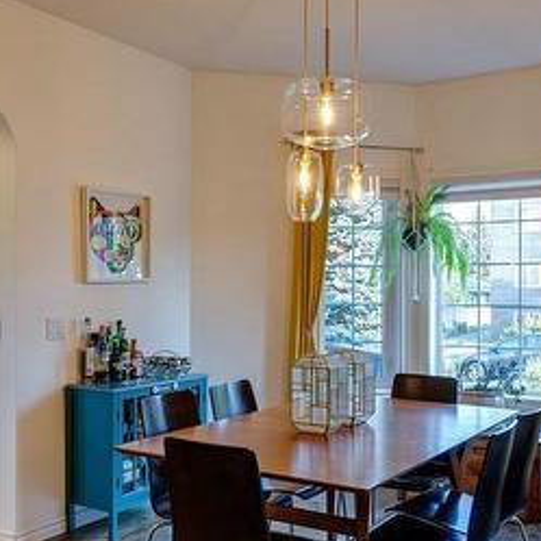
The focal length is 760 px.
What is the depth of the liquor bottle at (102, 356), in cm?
417.2
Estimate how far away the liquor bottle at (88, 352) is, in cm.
412.1
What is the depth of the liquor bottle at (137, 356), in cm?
429.9
